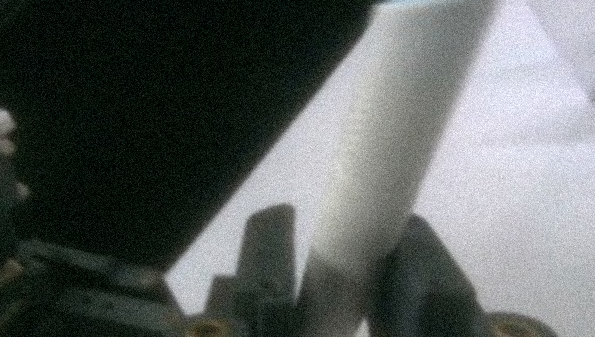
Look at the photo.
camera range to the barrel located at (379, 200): 7.7 centimeters.
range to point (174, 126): 116.3 centimeters.
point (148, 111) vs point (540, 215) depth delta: 91.1 centimeters.
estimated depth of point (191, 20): 118.1 centimeters.
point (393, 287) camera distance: 8.2 centimeters.
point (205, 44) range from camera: 119.1 centimeters.
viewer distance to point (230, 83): 120.9 centimeters.
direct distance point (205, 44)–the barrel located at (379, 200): 116.9 centimeters.
